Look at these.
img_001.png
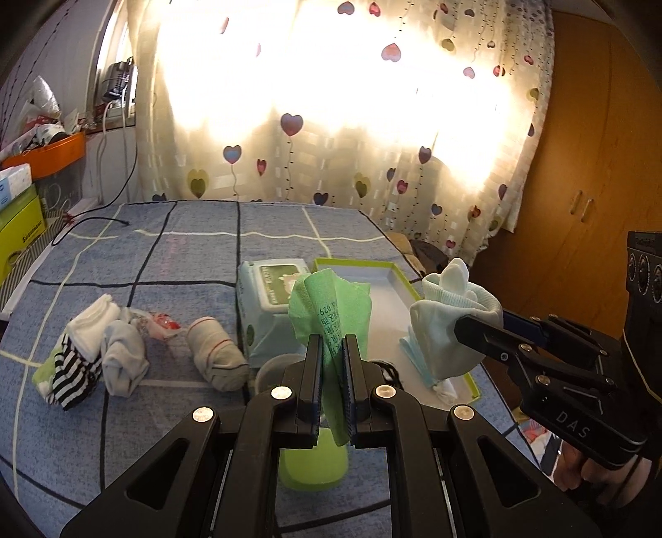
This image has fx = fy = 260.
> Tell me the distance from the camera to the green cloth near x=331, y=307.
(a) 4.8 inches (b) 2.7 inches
a
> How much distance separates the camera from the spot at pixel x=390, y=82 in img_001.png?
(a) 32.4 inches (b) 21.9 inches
b
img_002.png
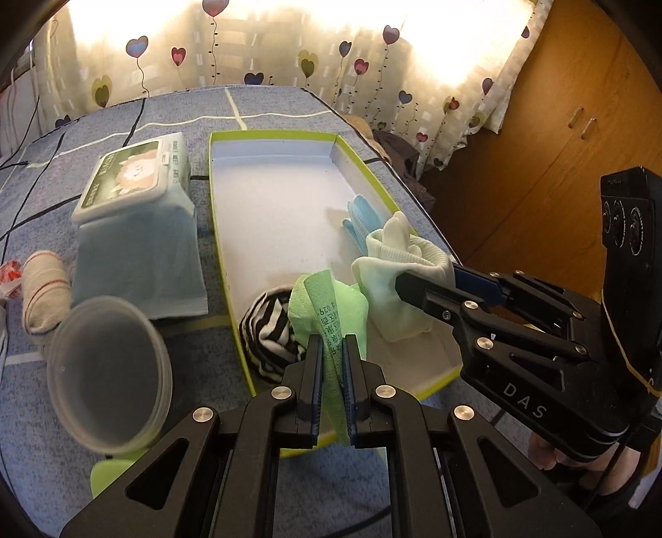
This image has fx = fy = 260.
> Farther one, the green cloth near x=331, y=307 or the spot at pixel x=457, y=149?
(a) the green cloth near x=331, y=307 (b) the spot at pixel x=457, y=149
b
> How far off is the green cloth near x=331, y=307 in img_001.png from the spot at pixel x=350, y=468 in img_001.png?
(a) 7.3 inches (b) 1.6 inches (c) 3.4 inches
a
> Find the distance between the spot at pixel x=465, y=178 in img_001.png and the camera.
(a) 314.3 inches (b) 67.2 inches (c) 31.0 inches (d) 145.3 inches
c
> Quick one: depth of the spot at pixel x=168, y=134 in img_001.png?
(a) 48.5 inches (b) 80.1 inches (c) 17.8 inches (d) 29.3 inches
c
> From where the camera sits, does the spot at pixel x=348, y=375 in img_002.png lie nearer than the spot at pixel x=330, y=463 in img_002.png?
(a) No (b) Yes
b
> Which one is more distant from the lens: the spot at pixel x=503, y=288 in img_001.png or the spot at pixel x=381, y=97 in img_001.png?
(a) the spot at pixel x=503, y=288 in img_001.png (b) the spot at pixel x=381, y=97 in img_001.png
a
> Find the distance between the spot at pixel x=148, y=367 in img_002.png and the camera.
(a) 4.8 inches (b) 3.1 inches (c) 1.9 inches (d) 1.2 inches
b
